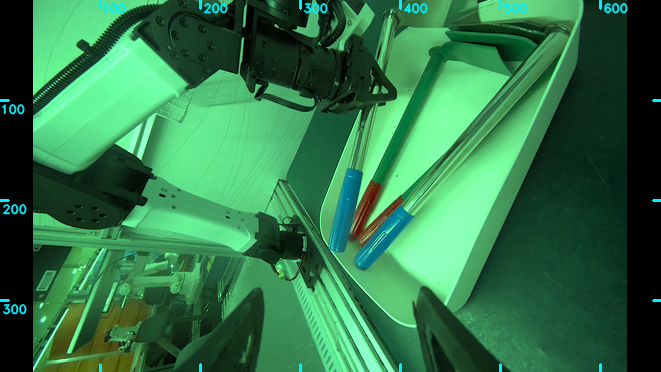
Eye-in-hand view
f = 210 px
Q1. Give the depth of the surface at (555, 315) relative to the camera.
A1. It's about 0.197 m away.

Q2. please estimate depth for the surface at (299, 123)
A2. Looks like 0.701 m.

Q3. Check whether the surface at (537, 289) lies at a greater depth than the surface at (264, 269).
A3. no

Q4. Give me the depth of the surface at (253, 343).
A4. I'd say 0.085 m.

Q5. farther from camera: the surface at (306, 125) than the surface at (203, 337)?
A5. no

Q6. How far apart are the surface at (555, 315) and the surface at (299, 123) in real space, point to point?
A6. Looks like 0.674 m.

